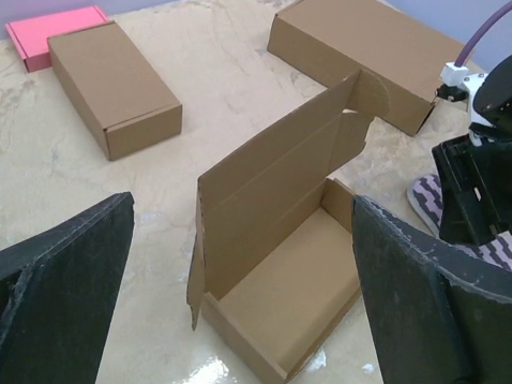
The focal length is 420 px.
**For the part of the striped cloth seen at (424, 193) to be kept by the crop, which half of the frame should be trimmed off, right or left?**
left

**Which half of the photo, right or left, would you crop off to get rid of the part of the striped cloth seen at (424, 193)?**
right

